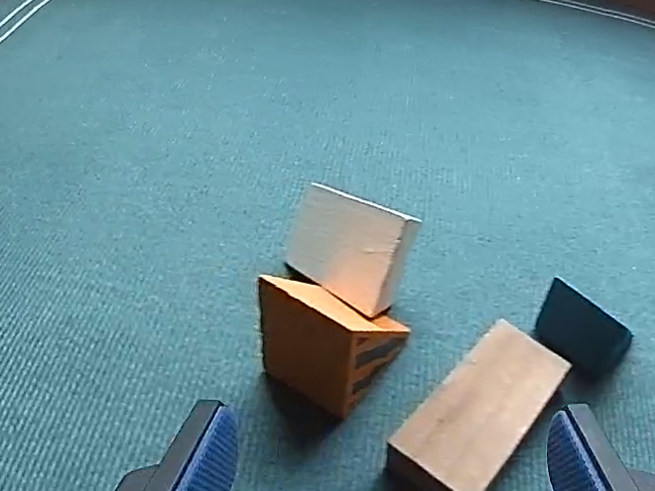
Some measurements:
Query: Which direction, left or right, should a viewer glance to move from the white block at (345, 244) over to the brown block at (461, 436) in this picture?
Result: right
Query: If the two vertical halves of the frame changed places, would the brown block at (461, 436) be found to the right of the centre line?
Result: no
